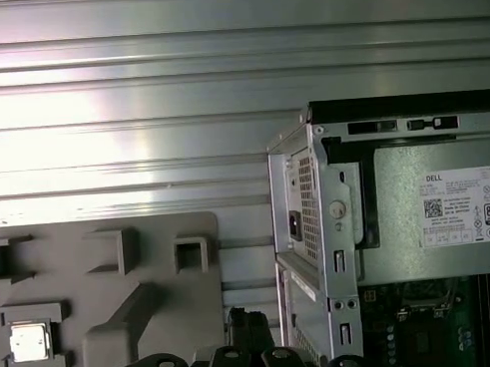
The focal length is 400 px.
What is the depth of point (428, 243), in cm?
22.1
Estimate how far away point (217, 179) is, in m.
0.374
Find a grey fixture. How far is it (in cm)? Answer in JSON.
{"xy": [93, 293], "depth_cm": 36.3}
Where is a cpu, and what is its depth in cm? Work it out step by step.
Location: (27, 342)
Endpoints: (10, 343), (49, 342)
Size in pixels = sqrt((49 - 10)**2 + (343 - 342)**2) = 39 px
True size ~ 3.4 cm
Depth = focal length * true size / size in pixels = 400 * 3.4 / 39 = 34.9 cm
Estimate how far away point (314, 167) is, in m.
0.206
